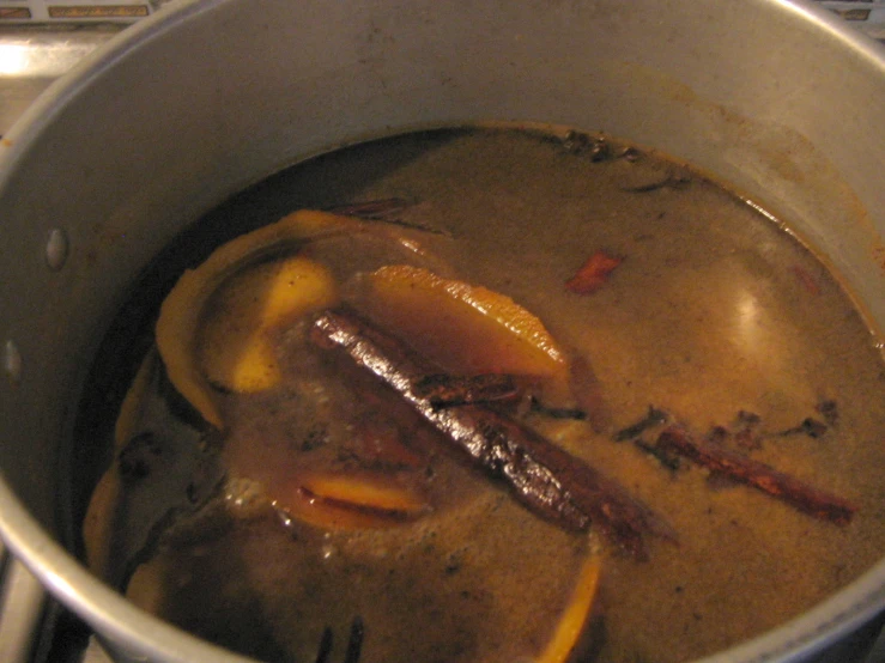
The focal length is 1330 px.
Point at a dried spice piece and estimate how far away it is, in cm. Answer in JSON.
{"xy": [502, 444], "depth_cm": 25.1}
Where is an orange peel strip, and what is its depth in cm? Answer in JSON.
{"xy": [208, 281], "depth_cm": 28.1}
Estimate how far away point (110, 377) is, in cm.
27.3
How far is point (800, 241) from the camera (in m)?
0.30
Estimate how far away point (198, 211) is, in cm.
30.3
